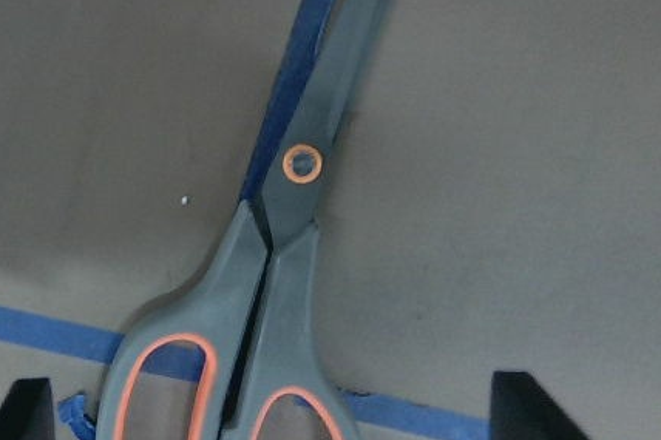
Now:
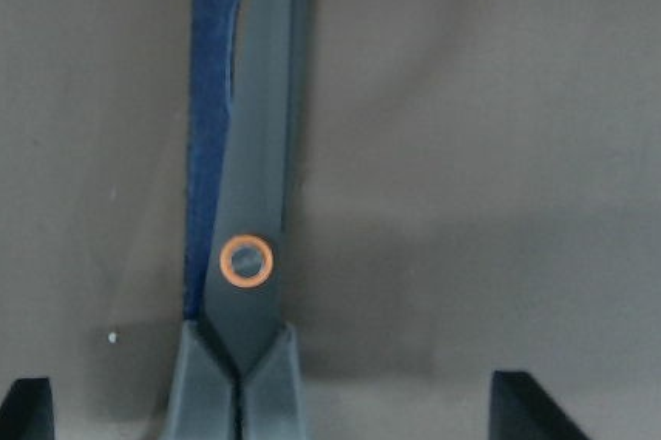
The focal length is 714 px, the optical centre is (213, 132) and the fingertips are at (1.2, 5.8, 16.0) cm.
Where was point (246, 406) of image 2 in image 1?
[271, 272]
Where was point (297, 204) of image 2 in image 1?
[347, 133]
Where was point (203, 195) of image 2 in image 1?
[279, 111]
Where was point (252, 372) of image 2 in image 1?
[283, 247]
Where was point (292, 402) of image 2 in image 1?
[305, 278]
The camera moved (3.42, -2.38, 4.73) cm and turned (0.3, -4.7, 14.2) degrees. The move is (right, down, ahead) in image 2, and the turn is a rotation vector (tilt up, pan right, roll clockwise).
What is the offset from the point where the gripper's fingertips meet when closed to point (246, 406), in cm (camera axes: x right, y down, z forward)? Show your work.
Match in image 1: (271, 272)
Lens distortion: small
With the camera's turn undone = (271, 272) rotated by (-0.3, 4.7, -14.2) degrees = (364, 252)
Shift in y = 252 - 406 = -154 px
Pixels from centre = 252 - 132 = 120 px
Depth = (focal length × move down - pixels from centre × move ahead) / shift = (714 × (-2.38) - 120 × 4.73) / (-154) = (-1699.32 - 567.6) / (-154) = -2266.92 / (-154) = 14.7 cm
Right of the camera = (x - centre x) × depth / focal length = (246 - 213) × 14.7 / 714 = 0.7 cm
Down from the camera = (y - centre y) × depth / focal length = (406 - 132) × 14.7 / 714 = 5.6 cm
Offset = (right, down, depth) - fingertips = (0.7, 5.6, 14.7) - (1.2, 5.8, 16.0) = (-0.5, -0.2, -1.3) cm
If I closed now, would that point be between the fingertips? yes
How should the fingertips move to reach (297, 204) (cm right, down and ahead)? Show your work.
Match in image 1: (347, 133)
Lens distortion: small
With the camera's turn undone = (347, 133) rotated by (-0.3, 4.7, -14.2) degrees = (405, 96)
Shift in x = 405 - 297 = 108 px
Pixels from centre = 405 - 213 = 192 px
Depth = (focal length × move right - pixels from centre × move ahead) / shift = (714 × 3.42 - 192 × 4.73) / 108 = (2441.88 - 908.16) / 108 = 1533.72 / 108 = 14.2 cm
Right of the camera = (x - centre x) × depth / focal length = (297 - 213) × 14.2 / 714 = 1.7 cm
Down from the camera = (y - centre y) × depth / focal length = (204 - 132) × 14.2 / 714 = 1.4 cm
Offset = (right, down, depth) - fingertips = (1.7, 1.4, 14.2) - (1.2, 5.8, 16.0) = (0.5, -4.4, -1.8) cm
If I closed now, would that point be between the fingertips? no
